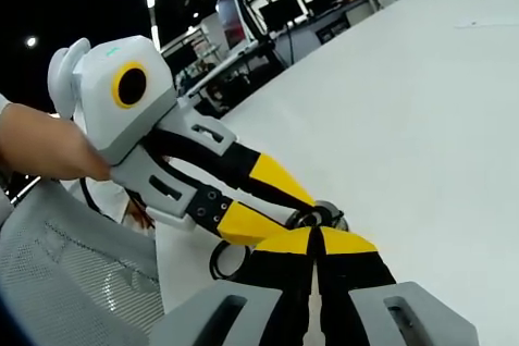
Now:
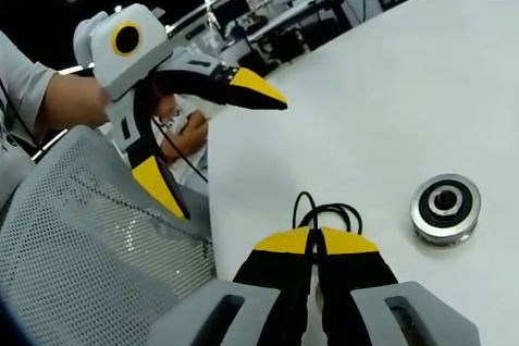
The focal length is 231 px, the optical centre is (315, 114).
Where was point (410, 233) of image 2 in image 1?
hidden
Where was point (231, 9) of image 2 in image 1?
[180, 58]
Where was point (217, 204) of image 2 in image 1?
[162, 250]
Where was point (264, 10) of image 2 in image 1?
[213, 57]
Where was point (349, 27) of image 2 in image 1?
[283, 71]
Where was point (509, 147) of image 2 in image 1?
[391, 172]
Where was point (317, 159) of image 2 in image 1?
hidden
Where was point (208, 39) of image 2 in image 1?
hidden
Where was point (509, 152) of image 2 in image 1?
[391, 178]
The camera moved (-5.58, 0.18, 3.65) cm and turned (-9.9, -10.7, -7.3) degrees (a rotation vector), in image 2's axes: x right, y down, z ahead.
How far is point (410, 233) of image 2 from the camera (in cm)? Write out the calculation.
Same point in image 1: hidden, so can't triangulate
Depth ≈ 11.7 cm
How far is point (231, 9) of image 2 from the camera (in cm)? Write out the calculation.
Same point in image 1: (180, 58)
Lens distortion: too large to triangulate
Depth ≈ 293.9 cm
